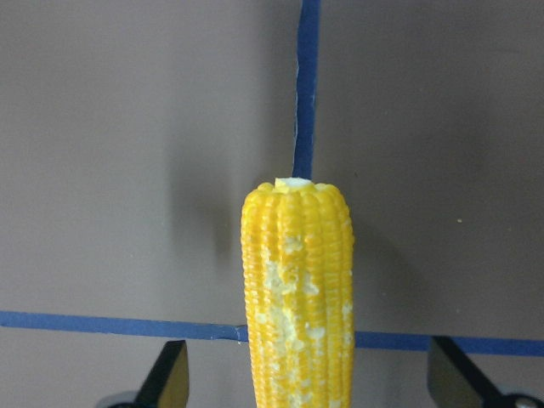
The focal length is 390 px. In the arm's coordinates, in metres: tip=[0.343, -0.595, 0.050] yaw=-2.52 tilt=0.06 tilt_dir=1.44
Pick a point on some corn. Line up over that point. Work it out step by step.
Corn: at (297, 289)
Going straight down, the gripper lands at: (304, 338)
Gap right in the picture ~ -0.004 m
Gap up in the picture ~ 0.022 m
Picture right, in the arm's axes = (cos(yaw), sin(yaw)) = (cos(-2.52), sin(-2.52)) = (-0.813, -0.582)
Picture up, in the arm's axes = (-sin(yaw), cos(yaw)) = (0.582, -0.813)
Move = gap right * picture right + gap up * picture up = -0.004 * (-0.813, -0.582) + 0.022 * (0.582, -0.813) = (0.016, -0.016) m
New position = tip + move = (0.343, -0.595) + (0.016, -0.016) = (0.359, -0.611) m
Length of the move = sqrt(0.016**2 + (-0.016)**2) = 0.023 m
Lined up already (within 0.02 m)? 0.023 >= 0.02, so no
